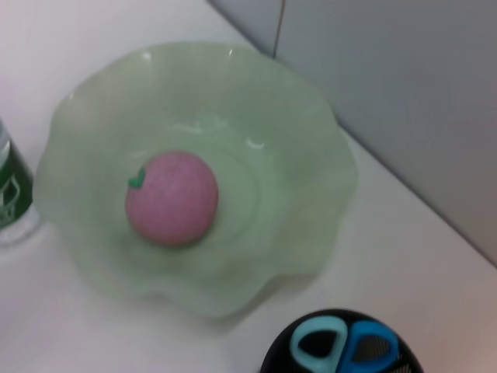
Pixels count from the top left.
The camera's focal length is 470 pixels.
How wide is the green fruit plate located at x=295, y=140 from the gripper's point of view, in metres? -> 0.210 m.
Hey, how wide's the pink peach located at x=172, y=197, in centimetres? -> 6.2 cm.
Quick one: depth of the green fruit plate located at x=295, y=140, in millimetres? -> 376 mm.
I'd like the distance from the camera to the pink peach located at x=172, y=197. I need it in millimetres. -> 310 mm.
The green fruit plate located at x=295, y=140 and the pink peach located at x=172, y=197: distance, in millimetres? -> 119 mm.
